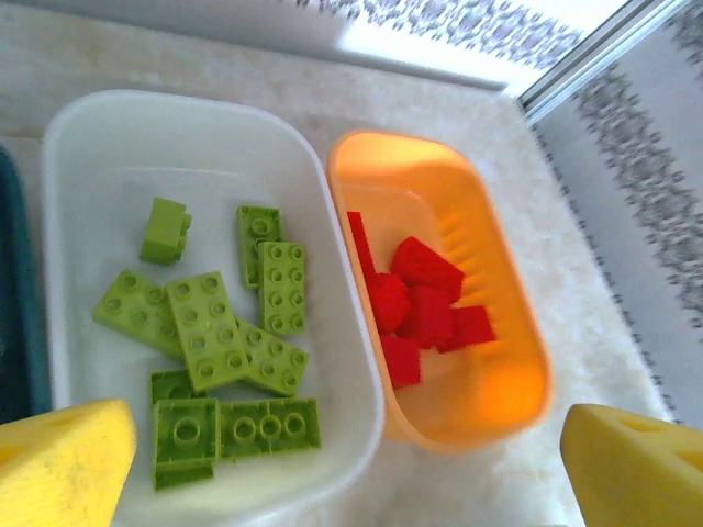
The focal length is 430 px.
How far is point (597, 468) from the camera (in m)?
0.08
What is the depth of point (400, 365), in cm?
30.8
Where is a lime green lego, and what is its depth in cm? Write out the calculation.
Pixel: (281, 260)
Edges: (281, 243), (281, 334)
Size in the image = 334 − 243 = 91 px
Physical size ≈ 6.2 cm
Distance = focal length × physical size ÷ size in the image = 430 × 6.2 ÷ 91 = 29.3 cm
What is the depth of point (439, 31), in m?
0.50
